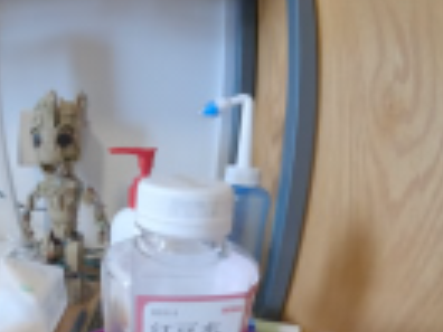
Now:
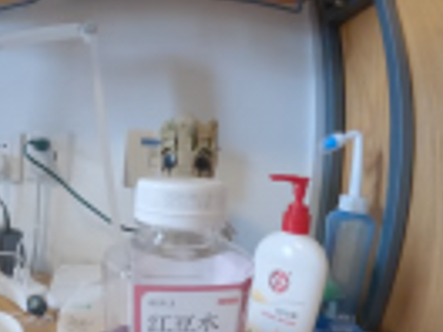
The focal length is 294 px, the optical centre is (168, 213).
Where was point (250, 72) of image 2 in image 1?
[150, 41]
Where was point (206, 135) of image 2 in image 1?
[69, 112]
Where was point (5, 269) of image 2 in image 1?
out of view
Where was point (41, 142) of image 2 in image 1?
out of view
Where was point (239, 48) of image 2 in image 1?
[141, 18]
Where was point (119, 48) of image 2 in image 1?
[22, 31]
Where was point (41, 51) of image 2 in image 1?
out of view
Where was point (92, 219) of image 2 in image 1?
[0, 198]
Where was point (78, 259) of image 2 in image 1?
out of view
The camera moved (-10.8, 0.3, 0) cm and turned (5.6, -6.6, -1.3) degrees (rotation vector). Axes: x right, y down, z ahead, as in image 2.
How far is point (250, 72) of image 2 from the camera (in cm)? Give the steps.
Match in image 1: (150, 41)
Lens distortion: too large to triangulate
Estimated depth ≈ 43.0 cm
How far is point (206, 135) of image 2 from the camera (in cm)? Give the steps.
Match in image 1: (69, 112)
Lens distortion: too large to triangulate
Estimated depth ≈ 30.0 cm
